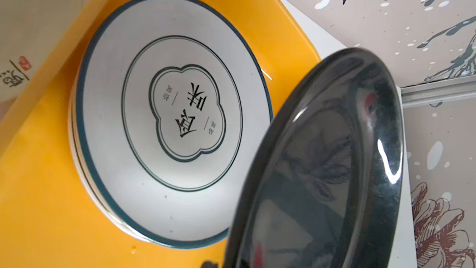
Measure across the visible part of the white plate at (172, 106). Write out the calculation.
True span ≈ 17.5 cm
Edges: (122, 229), (209, 7)
Span in the image = √((209 - 122)² + (229 - 7)²) = 238 px
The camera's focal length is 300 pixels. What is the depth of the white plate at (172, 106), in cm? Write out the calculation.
Depth = focal length · true span / span in the image = 300 · 17.5 / 238 = 22.1 cm
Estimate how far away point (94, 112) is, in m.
0.180
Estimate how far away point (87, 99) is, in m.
0.177
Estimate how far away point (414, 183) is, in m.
0.744
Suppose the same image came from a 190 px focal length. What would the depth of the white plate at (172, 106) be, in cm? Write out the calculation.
Depth = focal length · true span / span in the image = 190 · 17.5 / 238 = 14.0 cm
